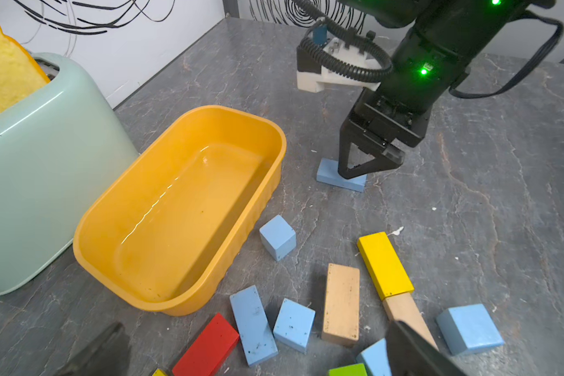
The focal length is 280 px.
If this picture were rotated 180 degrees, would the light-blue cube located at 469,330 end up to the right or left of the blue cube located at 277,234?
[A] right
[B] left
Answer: [B]
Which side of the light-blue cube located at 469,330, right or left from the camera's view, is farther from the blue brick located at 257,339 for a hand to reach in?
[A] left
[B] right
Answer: [B]
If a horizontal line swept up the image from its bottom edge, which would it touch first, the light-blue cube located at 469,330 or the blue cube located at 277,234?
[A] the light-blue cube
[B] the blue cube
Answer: [A]
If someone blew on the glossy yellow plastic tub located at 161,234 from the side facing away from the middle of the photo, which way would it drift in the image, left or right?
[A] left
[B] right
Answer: [B]
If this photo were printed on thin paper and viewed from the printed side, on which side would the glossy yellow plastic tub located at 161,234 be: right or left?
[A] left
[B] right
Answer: [A]
